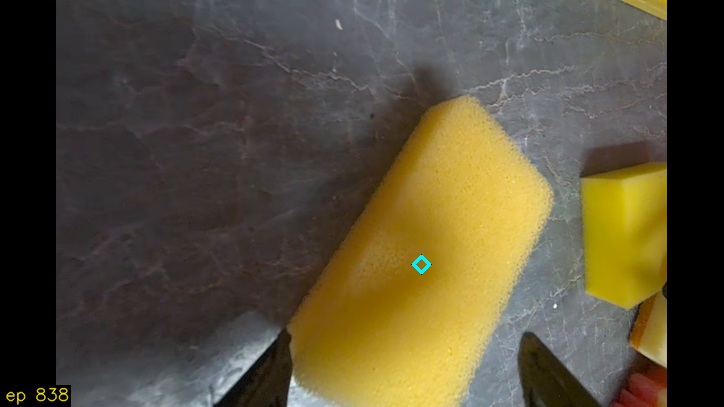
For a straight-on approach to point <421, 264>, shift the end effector 0.3 in right and 0.4 in up.
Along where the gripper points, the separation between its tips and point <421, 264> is 1.0 in.
